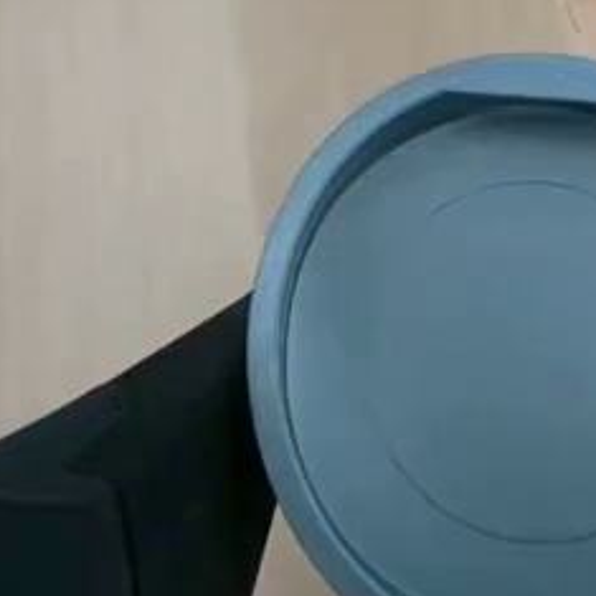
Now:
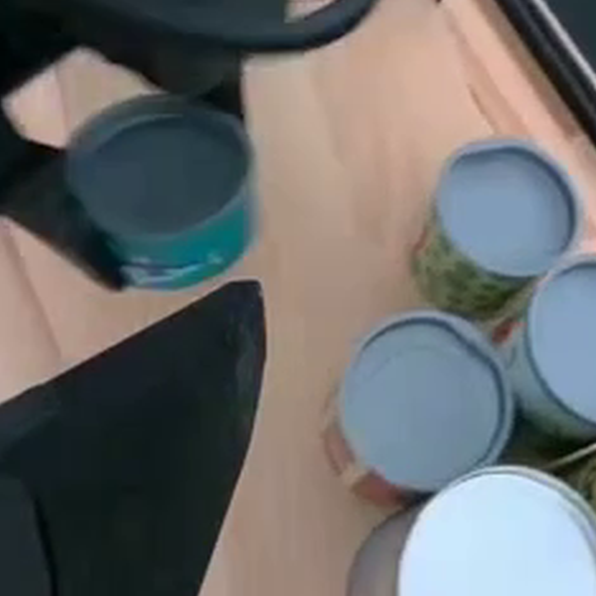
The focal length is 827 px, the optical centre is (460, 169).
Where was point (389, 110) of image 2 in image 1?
hidden
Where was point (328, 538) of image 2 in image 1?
out of view
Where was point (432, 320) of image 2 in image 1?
out of view
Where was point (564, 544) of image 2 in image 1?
out of view
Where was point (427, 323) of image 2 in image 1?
out of view
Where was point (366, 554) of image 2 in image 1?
out of view
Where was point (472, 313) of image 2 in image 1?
out of view
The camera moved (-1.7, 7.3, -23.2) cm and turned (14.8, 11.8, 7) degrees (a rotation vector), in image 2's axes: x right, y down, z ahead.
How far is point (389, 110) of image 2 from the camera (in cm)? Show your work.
In image 1: hidden, so can't triangulate
Depth ≈ 41.7 cm
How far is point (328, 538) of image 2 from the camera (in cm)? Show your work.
In image 1: out of view, so can't triangulate
Depth ≈ 31.6 cm
